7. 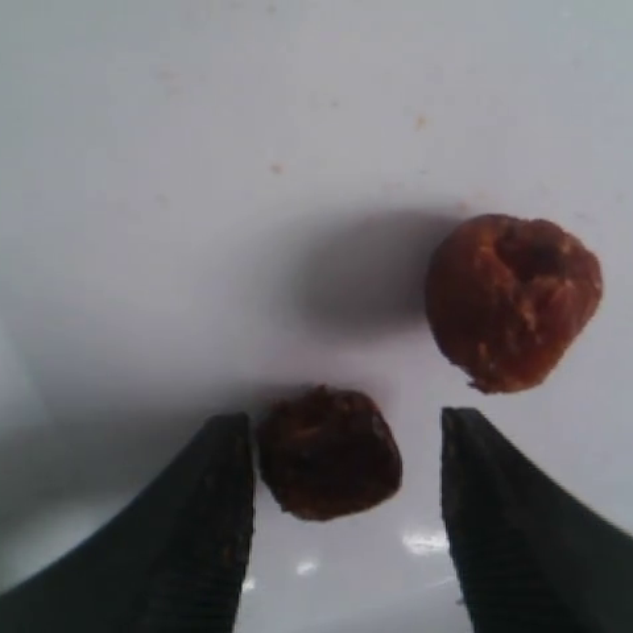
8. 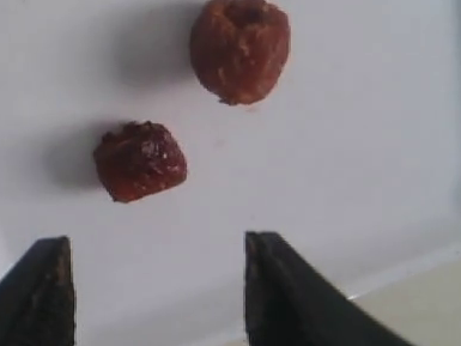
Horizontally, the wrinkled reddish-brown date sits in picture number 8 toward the left.
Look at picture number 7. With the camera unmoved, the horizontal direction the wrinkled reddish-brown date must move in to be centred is left.
